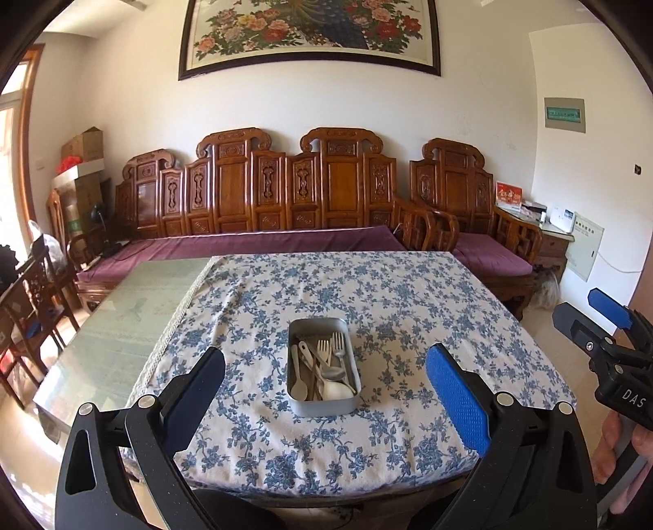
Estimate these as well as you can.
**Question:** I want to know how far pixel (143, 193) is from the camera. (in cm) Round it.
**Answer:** 142 cm.

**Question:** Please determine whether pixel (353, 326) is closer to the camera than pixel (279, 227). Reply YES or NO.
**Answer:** YES.

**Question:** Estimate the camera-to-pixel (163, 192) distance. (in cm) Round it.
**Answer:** 143 cm.

